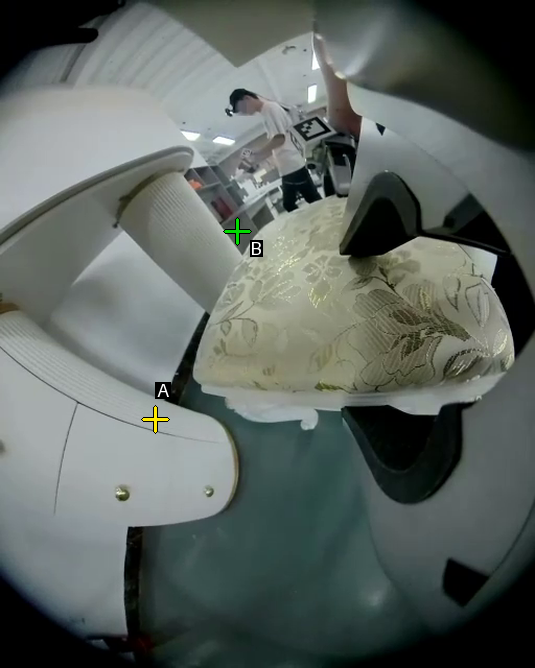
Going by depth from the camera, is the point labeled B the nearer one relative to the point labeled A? No
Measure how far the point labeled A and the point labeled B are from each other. Best guess: 108.1 cm.
